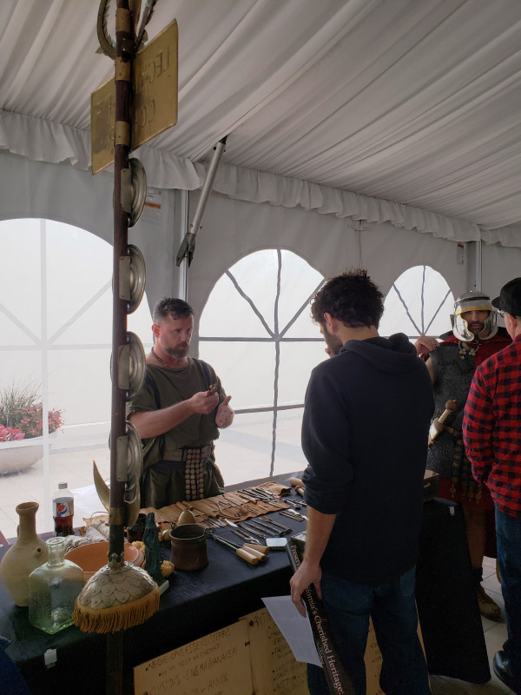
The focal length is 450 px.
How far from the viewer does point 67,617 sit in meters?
1.14

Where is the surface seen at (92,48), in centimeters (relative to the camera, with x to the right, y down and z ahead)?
(-66, -118, 178)

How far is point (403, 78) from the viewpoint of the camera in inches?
79.5

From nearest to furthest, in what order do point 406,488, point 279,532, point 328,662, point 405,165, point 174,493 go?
point 328,662 < point 406,488 < point 279,532 < point 174,493 < point 405,165

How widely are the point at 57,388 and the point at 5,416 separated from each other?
31cm

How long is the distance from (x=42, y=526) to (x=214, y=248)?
2078 mm

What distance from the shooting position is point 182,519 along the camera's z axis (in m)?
1.63

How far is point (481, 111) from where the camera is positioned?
7.75ft

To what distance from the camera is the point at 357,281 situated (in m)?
1.43

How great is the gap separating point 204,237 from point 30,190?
108 centimetres

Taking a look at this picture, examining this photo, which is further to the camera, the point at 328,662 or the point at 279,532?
the point at 279,532

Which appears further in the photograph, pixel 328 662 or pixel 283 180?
pixel 283 180

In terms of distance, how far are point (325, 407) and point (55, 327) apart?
2.00 metres

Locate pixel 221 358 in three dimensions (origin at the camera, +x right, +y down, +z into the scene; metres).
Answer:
(-0.29, 0.08, 3.34)

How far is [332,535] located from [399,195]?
3293 millimetres

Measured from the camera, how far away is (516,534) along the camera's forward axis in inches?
70.2

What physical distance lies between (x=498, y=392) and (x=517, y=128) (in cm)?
168

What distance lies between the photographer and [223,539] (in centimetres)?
164

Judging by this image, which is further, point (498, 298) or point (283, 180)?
point (283, 180)

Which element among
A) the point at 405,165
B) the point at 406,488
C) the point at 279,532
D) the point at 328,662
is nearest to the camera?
the point at 328,662

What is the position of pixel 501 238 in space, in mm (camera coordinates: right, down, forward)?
(2621, -1185, 4906)

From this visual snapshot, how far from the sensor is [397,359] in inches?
50.4

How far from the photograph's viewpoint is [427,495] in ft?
6.83
